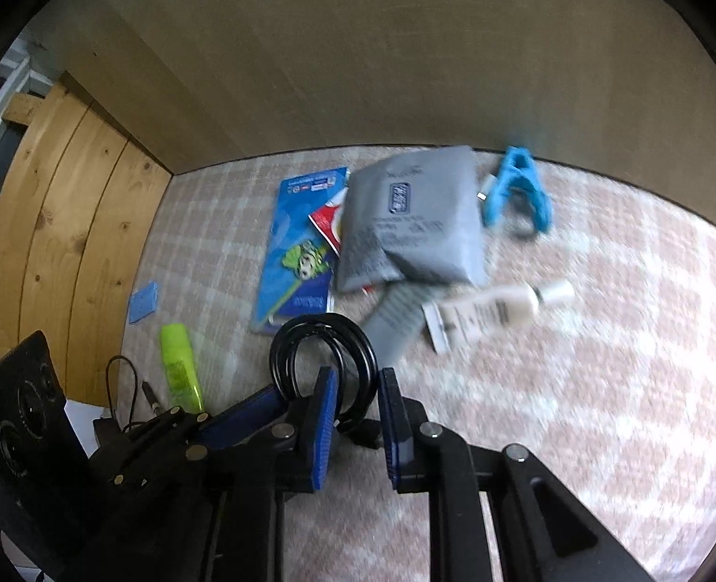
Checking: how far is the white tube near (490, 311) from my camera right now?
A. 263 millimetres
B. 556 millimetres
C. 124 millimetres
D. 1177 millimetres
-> C.
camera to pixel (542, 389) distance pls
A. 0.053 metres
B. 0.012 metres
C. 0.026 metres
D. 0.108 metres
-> D.
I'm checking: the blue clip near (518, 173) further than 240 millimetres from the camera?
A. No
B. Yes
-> A.
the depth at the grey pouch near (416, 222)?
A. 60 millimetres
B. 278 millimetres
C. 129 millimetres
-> C.
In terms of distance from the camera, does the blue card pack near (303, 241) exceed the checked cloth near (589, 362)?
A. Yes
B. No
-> A.
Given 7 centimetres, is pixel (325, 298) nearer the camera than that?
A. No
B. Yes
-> A.
